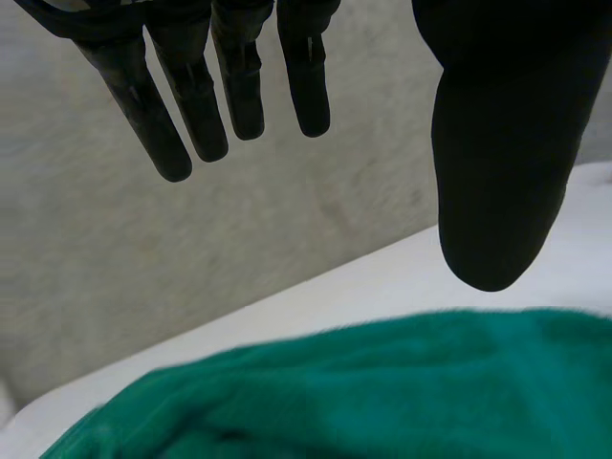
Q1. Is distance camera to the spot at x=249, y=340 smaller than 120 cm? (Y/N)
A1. Y

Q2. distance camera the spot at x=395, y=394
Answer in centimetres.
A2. Depth: 27.1 cm.

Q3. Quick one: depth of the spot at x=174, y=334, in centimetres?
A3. 64.6 cm from the camera.

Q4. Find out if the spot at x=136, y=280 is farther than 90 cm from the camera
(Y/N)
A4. N

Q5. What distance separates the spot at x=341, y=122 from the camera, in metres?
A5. 0.702 m from the camera.

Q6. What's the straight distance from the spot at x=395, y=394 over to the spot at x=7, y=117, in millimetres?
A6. That's roughly 639 mm.

